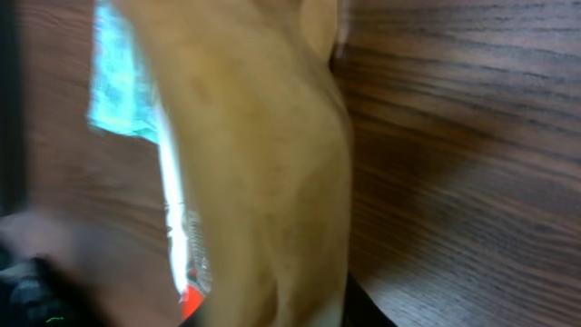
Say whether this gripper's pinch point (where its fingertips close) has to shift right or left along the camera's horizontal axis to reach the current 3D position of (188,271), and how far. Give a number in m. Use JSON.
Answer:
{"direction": "left", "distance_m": 0.059}

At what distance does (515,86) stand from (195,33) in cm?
15.1

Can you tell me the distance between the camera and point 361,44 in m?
0.15

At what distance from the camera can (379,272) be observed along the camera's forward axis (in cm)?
16.6

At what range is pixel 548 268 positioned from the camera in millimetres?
125

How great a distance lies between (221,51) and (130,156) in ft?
0.63

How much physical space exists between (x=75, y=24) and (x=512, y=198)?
0.40 metres

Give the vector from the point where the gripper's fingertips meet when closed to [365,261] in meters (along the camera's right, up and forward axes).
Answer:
(0.045, -0.022, 0.075)

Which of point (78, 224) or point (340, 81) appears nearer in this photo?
point (340, 81)

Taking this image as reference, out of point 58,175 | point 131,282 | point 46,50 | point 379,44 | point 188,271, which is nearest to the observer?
point 379,44

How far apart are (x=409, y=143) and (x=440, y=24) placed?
0.06m

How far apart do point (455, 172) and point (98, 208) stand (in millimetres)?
364

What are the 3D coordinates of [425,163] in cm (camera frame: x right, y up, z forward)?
(6.8, 0.0, 14.5)

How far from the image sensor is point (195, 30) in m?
0.15

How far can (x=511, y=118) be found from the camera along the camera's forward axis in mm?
125

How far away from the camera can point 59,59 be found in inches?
13.36

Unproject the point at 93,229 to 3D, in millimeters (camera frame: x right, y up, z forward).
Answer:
(-238, -82, 357)

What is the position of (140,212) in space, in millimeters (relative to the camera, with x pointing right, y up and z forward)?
(-147, -50, 292)

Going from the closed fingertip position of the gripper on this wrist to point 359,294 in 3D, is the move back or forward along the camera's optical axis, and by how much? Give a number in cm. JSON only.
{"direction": "back", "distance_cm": 2.9}

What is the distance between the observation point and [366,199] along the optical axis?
0.539ft

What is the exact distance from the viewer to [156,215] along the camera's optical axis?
0.28m

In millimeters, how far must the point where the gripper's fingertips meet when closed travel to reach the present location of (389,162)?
88

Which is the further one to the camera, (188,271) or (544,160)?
(188,271)

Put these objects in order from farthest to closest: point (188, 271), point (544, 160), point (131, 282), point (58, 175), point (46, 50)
1. point (58, 175)
2. point (46, 50)
3. point (131, 282)
4. point (188, 271)
5. point (544, 160)

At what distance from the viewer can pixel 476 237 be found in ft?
0.45

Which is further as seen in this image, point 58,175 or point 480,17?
point 58,175

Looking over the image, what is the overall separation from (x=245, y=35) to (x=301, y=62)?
0.103 feet
